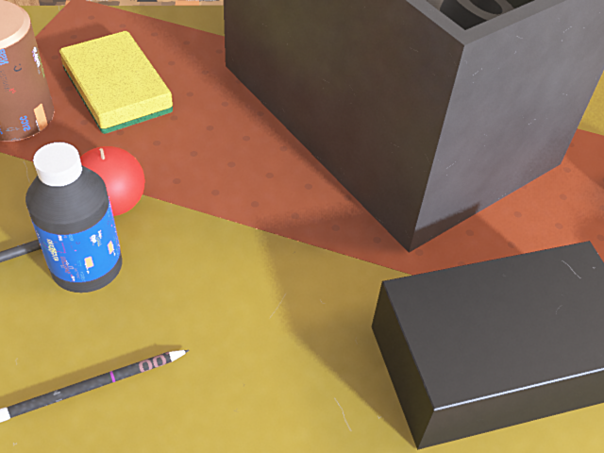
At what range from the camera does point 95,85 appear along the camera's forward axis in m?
0.72

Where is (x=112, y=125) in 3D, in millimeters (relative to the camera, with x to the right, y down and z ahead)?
(-181, -96, 716)

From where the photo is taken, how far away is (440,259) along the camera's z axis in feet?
2.11

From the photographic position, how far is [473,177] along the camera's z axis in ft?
2.04

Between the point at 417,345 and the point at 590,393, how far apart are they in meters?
0.14

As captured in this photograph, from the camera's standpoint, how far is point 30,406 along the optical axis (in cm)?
53.0

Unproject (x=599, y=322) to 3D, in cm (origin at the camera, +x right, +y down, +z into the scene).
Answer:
(21.5, 6.9, 53.0)

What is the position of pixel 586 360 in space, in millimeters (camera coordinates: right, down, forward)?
(197, 93, 509)

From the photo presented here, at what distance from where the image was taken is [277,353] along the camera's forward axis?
57.5cm

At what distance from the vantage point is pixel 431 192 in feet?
1.94

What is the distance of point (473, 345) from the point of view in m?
0.51

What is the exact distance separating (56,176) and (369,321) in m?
0.26

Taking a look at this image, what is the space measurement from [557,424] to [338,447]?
0.546ft

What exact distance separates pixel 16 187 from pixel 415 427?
406 millimetres

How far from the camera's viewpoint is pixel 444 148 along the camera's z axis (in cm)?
55.4

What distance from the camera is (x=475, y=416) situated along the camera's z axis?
0.51 metres
